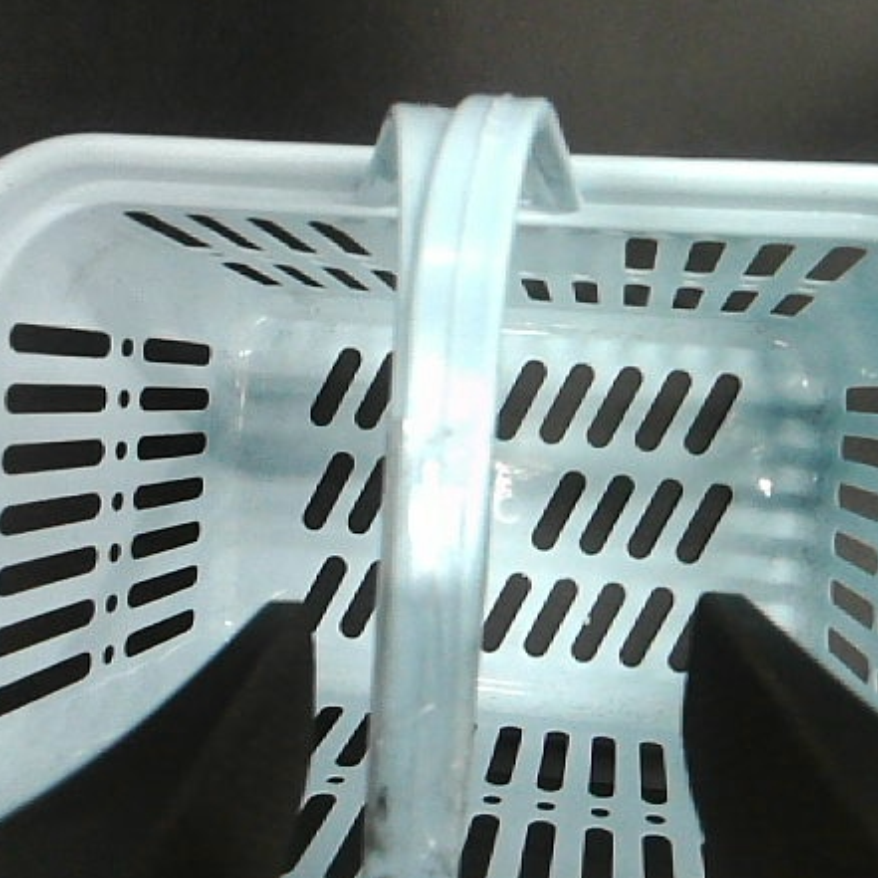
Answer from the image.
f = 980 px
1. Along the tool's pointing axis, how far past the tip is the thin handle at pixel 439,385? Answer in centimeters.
Depth-wise, along the approach, the thin handle at pixel 439,385 lies in front of the fingers by 1.2 centimeters.
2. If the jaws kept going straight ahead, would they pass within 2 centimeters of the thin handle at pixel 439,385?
No.
